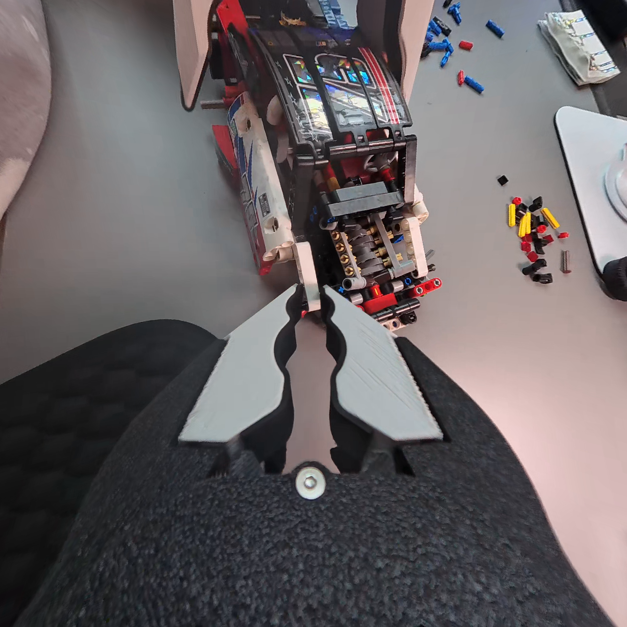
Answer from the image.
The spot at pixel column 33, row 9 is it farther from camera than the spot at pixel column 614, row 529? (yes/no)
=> no
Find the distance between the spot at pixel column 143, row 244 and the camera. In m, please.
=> 0.17
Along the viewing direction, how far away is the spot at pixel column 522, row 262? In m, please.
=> 0.25
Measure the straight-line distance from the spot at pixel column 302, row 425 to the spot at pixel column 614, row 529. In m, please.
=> 0.27
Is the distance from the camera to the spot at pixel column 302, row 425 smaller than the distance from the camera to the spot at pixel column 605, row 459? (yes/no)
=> yes
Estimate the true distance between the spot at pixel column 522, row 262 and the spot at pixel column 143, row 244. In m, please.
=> 0.31
